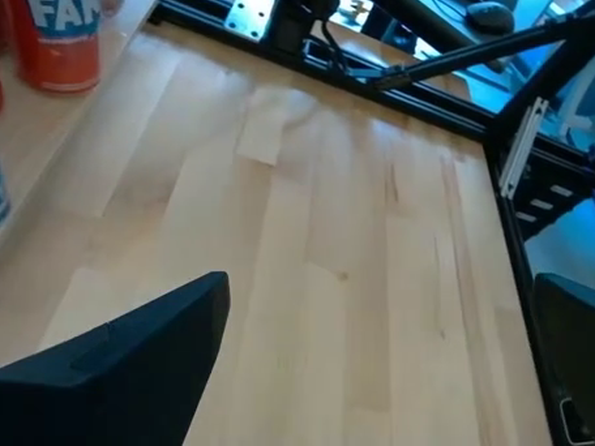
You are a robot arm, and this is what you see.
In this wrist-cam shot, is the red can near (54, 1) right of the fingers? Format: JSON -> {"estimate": false}
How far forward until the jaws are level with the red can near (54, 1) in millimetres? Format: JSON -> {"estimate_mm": 229}
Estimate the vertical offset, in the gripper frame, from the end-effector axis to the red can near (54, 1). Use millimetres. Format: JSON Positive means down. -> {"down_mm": -96}
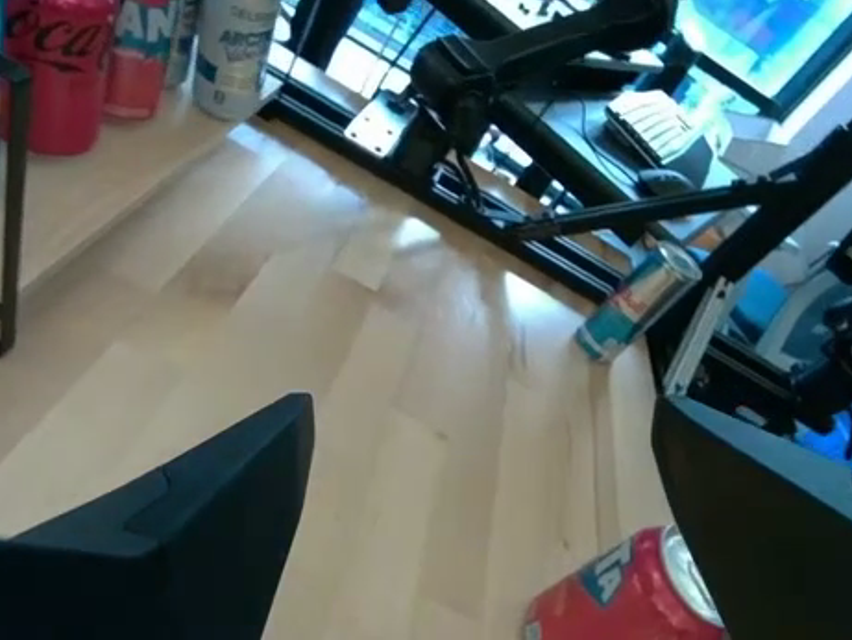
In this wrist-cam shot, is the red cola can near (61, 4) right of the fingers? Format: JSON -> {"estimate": false}
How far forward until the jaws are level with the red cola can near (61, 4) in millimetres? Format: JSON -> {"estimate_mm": 264}
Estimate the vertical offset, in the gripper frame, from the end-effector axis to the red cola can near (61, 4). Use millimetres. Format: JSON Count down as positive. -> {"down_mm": -103}
